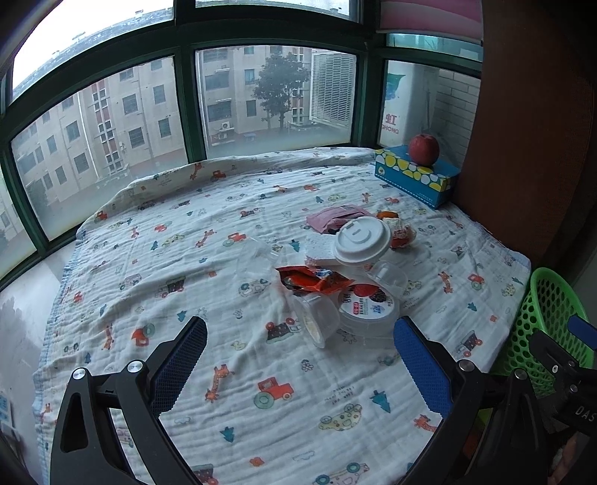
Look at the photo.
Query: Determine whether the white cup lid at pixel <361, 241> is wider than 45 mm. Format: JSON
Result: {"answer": true}
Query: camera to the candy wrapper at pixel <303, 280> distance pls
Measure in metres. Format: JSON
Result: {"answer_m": 0.283}
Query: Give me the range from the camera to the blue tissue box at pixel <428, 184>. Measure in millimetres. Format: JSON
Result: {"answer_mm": 474}
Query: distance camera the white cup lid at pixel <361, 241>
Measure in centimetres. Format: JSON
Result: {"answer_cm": 31.4}
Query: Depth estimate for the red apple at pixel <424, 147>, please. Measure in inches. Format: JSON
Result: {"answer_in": 18.1}
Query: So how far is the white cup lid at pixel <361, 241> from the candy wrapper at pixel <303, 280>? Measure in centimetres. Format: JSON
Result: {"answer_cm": 10.2}
